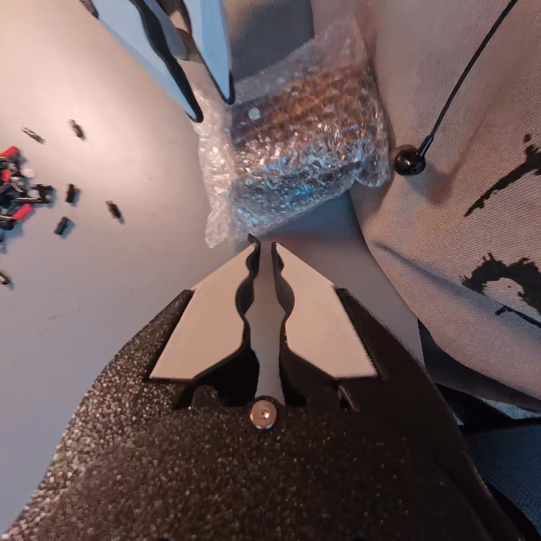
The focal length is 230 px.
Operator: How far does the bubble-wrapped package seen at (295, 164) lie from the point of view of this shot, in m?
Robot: 0.134 m.
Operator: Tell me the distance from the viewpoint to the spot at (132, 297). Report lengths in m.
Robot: 0.177 m.
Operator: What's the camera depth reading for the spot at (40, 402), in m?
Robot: 0.170 m.
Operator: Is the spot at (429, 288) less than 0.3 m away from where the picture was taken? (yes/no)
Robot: Yes.
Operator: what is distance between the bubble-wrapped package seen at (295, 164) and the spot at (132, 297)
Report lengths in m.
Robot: 0.155 m.
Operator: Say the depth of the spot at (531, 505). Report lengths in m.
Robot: 0.178 m.
